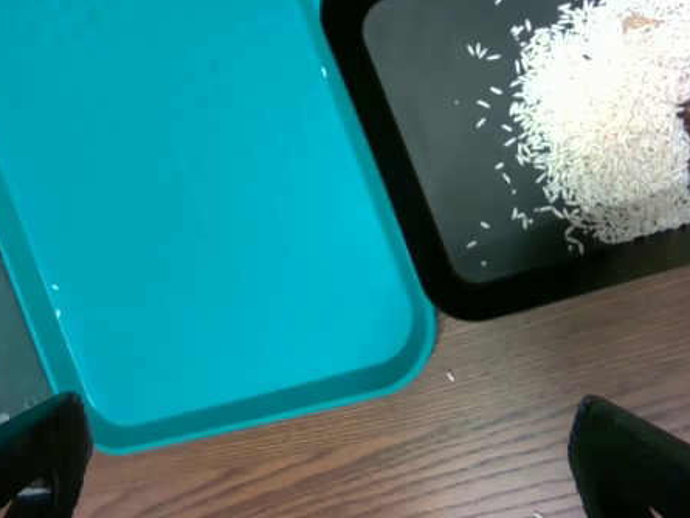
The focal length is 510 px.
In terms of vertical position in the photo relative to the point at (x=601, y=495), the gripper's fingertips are further up.
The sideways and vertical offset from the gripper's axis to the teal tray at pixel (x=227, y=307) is 7 centimetres left and 11 centimetres down.
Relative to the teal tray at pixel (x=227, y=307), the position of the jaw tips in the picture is lower.
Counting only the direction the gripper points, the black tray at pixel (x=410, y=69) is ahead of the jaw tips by 22 centimetres.
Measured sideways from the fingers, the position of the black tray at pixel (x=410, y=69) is 4 centimetres right.
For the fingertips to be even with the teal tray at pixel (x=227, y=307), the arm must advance 22 centimetres.
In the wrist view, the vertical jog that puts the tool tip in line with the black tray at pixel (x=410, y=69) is 4 centimetres up.
